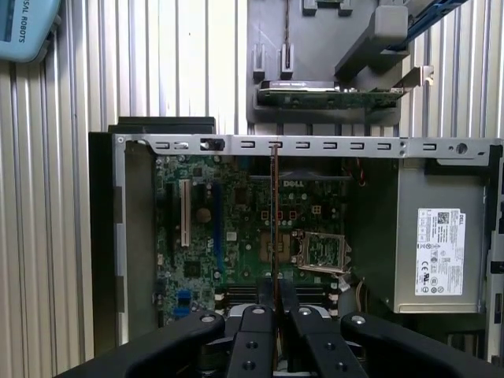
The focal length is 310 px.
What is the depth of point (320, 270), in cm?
39.6
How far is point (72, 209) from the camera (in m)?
0.420
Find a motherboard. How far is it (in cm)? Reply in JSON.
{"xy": [213, 220], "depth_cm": 40.8}
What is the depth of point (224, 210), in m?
0.408
